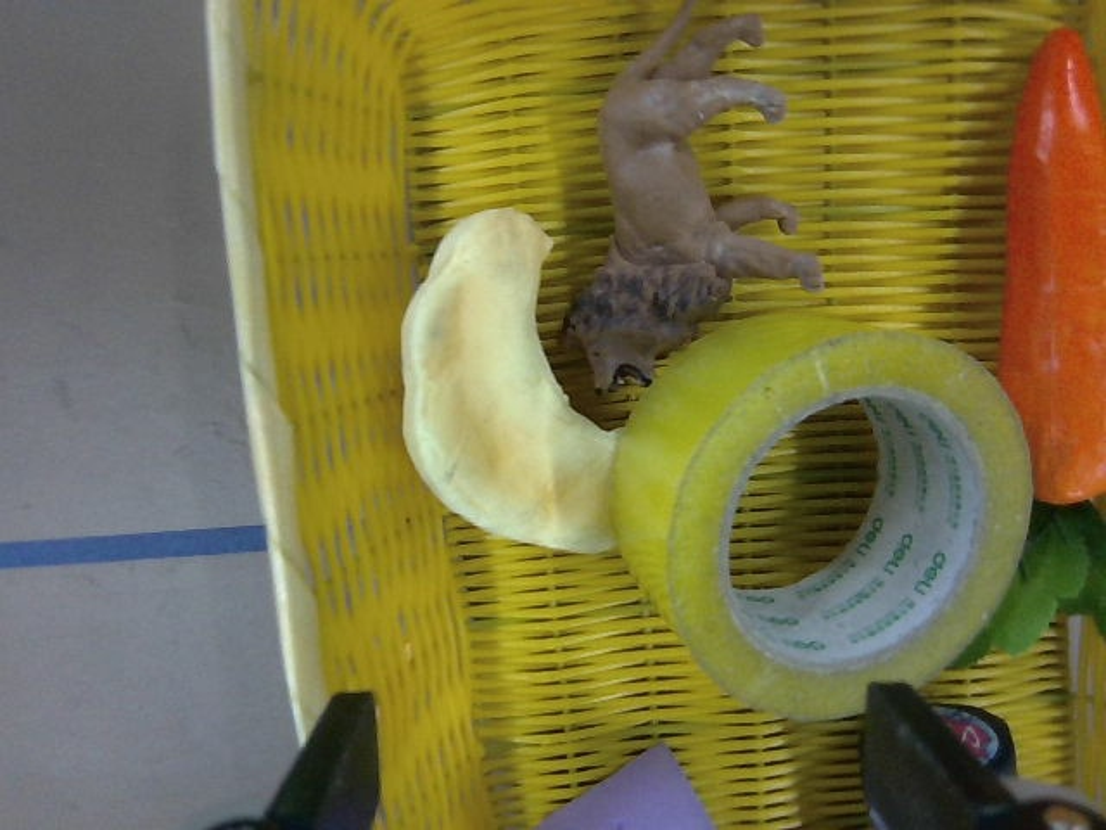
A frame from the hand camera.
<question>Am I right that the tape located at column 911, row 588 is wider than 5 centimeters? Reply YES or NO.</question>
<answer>YES</answer>
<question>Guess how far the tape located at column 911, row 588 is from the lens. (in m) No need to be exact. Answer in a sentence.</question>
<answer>Seen from the camera, the tape located at column 911, row 588 lies at a depth of 0.24 meters.</answer>
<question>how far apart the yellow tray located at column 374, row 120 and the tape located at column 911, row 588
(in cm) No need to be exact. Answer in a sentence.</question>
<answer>The yellow tray located at column 374, row 120 and the tape located at column 911, row 588 sit about 22 centimeters from each other.</answer>
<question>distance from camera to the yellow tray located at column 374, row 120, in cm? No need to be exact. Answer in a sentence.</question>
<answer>The yellow tray located at column 374, row 120 lies at roughly 25 centimeters from the camera.</answer>
